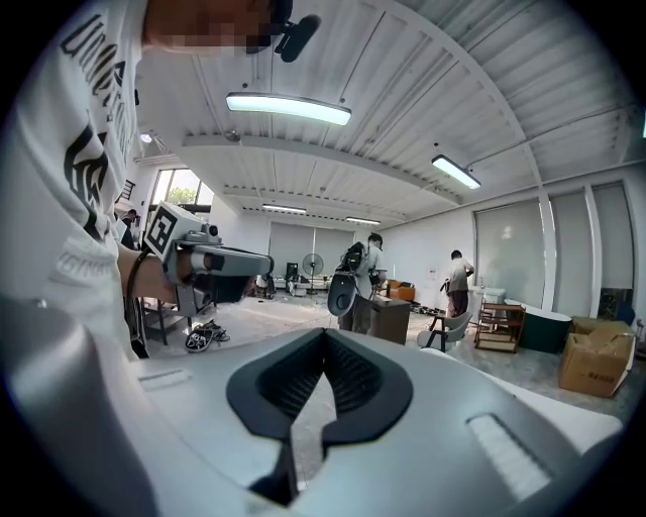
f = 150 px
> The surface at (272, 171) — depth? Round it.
284 cm
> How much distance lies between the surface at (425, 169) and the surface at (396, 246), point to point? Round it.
347 cm
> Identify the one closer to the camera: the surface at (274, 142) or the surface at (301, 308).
the surface at (274, 142)
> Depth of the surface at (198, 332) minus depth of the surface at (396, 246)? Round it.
-365 cm
